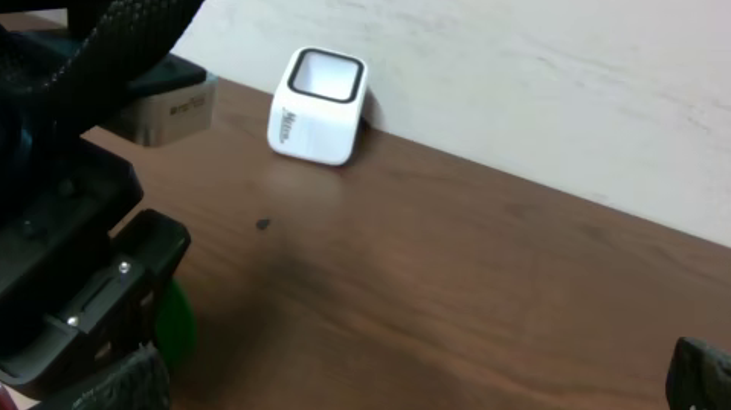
Query: Distance of the point at (218, 212) from the lens?
Result: 41.7 cm
Query: how far away is the point at (180, 328) from the camera in this shot
Result: 28.2 cm
Query: Work out how far the point at (426, 319) is from the camera's viewpoint.
Result: 35.4 cm
